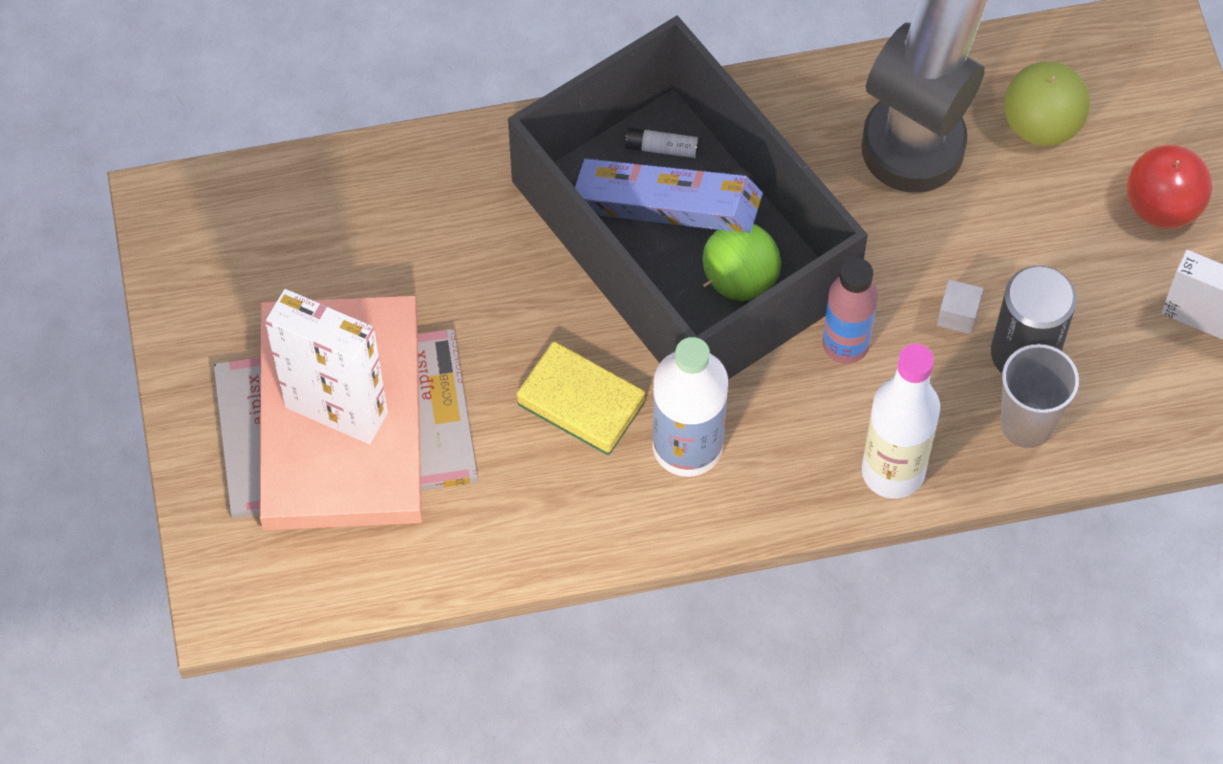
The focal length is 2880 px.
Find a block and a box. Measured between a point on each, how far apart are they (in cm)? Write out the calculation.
Block: at (959, 307), depth ~ 274.8 cm
Box: at (669, 195), depth ~ 273.8 cm
Difference across the image ~ 29.7 cm
Depth difference = 274.8 - 273.8 = 1.0 cm
Straight-line distance = sqrt(difference across the image**2 + depth difference**2) = sqrt(29.7**2 + 1.0**2) = 29.7 cm
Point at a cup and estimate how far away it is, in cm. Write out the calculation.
Pixel: (1036, 393)
Edges: (1038, 445), (1041, 344)
Apparent size = sqrt((1041 - 1038)**2 + (445 - 344)**2) = 101 px
Actual size ~ 9.8 cm
Depth = focal length * actual size / apparent size = 2880 * 9.8 / 101 = 279.4 cm
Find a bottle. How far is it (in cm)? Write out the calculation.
Pixel: (902, 427)
Edges: (871, 414), (936, 428)
Apparent size = sqrt((936 - 871)**2 + (428 - 414)**2) = 66 px
Actual size ~ 5.9 cm
Depth = focal length * actual size / apparent size = 2880 * 5.9 / 66 = 257.5 cm
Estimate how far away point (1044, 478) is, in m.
2.706
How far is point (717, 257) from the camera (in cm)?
273.4
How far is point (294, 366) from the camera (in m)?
2.593
